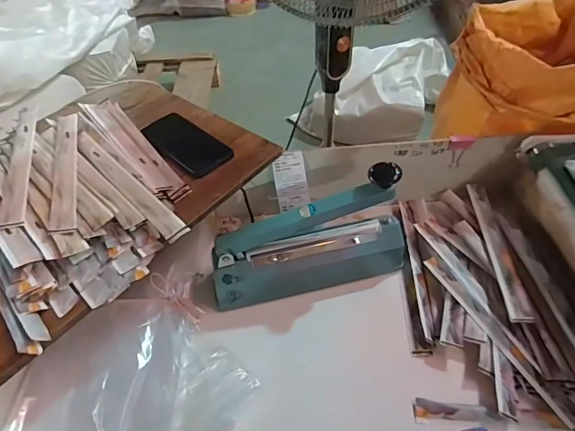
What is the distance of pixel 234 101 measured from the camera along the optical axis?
209.7 centimetres

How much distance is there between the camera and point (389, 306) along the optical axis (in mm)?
638

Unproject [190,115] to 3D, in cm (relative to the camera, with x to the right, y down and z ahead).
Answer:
(-17.3, -18.0, 72.6)

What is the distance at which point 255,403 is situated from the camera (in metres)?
0.54

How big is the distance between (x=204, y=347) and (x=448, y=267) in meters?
0.39

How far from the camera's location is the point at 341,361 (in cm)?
58.0

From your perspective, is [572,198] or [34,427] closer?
[34,427]

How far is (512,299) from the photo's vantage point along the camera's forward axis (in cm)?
57.6

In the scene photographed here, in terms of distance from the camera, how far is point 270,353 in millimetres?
572

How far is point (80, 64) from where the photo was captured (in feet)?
5.02

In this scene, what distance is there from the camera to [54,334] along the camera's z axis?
0.46 metres

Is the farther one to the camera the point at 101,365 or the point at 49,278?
the point at 101,365

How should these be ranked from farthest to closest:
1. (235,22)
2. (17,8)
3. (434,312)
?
(235,22) → (17,8) → (434,312)

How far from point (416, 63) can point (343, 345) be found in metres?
1.45

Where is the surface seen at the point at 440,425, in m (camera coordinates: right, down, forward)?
(0.198, 0.271, 0.524)

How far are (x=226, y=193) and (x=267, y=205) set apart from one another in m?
0.17

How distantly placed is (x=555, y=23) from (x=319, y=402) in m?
0.94

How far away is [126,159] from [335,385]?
44.7cm

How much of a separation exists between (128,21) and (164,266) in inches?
58.81

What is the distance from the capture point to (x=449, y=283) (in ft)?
2.05

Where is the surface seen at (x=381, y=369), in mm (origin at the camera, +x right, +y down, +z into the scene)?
(132, 217, 573)

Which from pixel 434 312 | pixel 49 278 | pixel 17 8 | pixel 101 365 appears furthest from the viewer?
pixel 17 8
